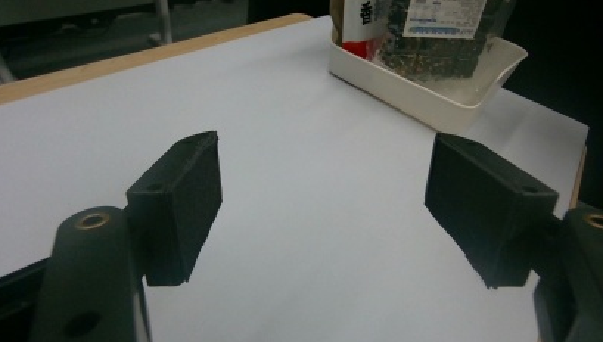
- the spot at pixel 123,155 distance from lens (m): 0.300
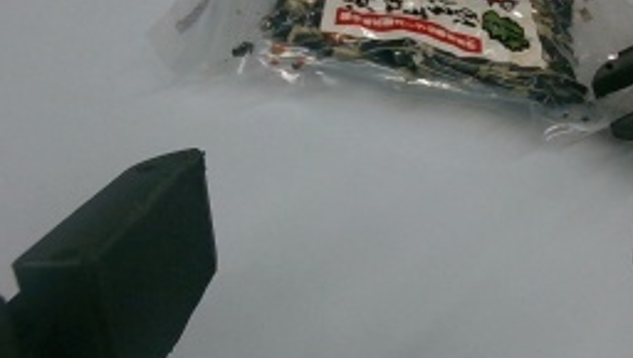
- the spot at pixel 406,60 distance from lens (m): 0.262
